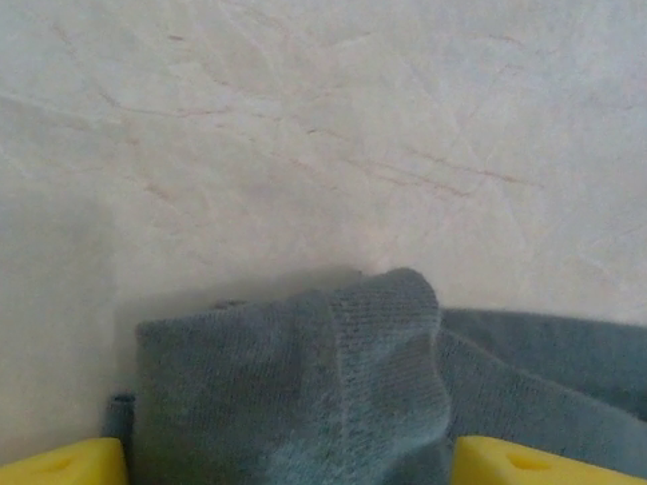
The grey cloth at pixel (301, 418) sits 8.2 cm from the camera.
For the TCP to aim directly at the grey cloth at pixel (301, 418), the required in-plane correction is 0.0 cm to the right and 1.4 cm up.
